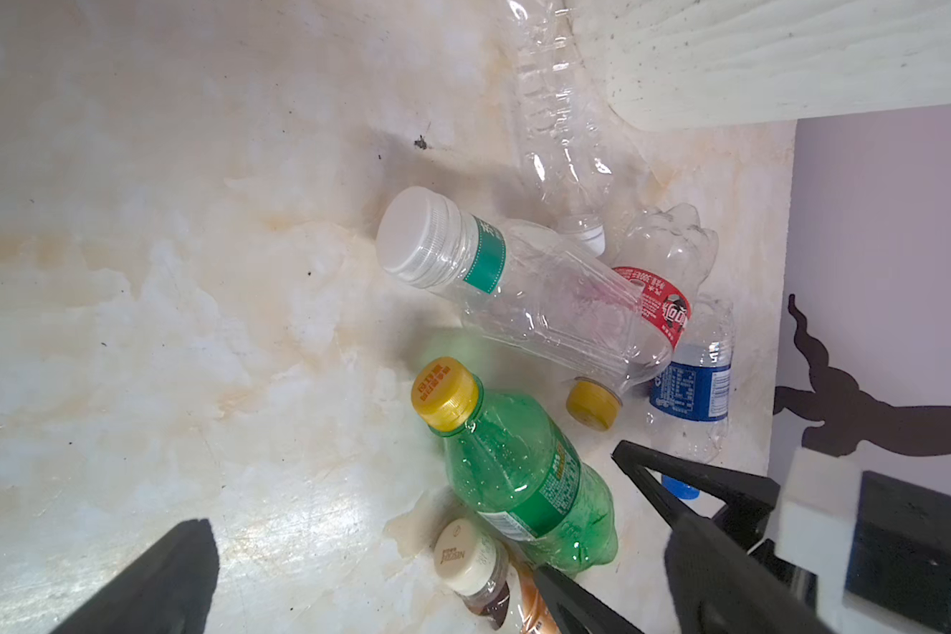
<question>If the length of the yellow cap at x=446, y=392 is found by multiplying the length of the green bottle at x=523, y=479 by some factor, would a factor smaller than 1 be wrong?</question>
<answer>no</answer>
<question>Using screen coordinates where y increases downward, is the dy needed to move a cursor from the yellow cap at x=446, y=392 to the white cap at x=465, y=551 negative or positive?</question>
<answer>positive</answer>
